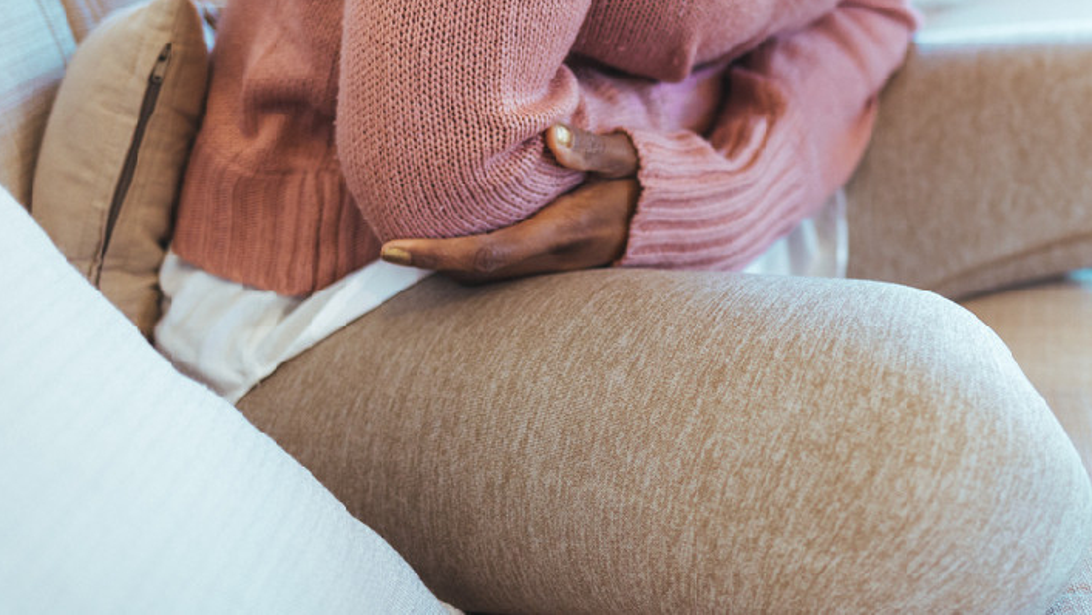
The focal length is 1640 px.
Checking the spot at pixel column 45, row 354 against the beige throw pillow at pixel column 124, row 147, the farther from the camera turns out to be the beige throw pillow at pixel column 124, row 147.
The estimated depth of the pillow zipper at pixel column 132, row 159 from the camera is 46.9 inches.
The spot at pixel column 308, row 311 sits 45.6 inches from the camera.
Measured from the camera, the spot at pixel column 581, row 248 is 44.9 inches away.
The depth at the spot at pixel column 250, row 200 is 47.0 inches.
